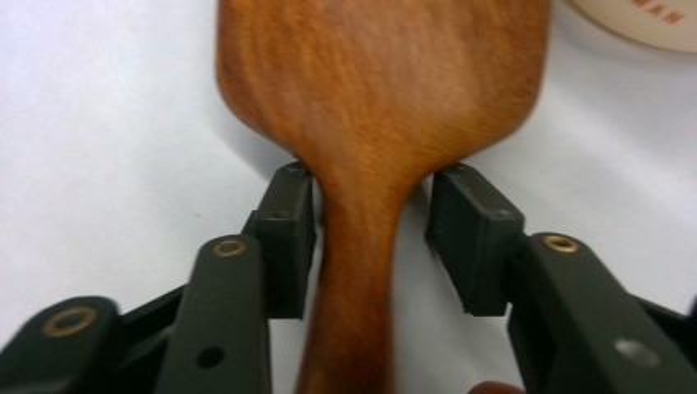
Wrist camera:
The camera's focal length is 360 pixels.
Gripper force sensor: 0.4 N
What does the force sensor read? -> The gripper force sensor reads 0.4 N.
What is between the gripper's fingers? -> The narrow neck of a brown wooden spatula is between the gripper's fingers.
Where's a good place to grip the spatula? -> Around its narrow handle.
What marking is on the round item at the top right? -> It has orange-red lettering, with "MAN" or similar letters partly visible.
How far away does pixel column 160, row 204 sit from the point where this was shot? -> ~4.5 inches
